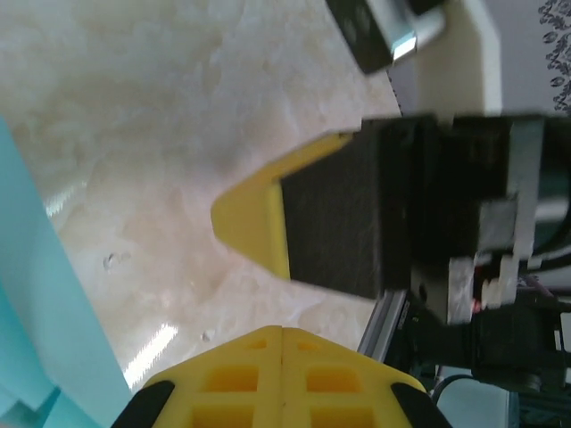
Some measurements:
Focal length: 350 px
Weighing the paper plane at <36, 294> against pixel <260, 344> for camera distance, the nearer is pixel <260, 344>.
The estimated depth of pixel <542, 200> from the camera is 10.9 centimetres.
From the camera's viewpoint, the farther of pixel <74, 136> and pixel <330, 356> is pixel <74, 136>.
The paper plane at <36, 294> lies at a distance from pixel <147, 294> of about 5.0 centimetres.
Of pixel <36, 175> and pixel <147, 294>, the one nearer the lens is pixel <36, 175>.
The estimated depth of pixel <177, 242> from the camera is 19.8 centimetres.
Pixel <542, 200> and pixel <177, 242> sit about 16.7 centimetres from each other.
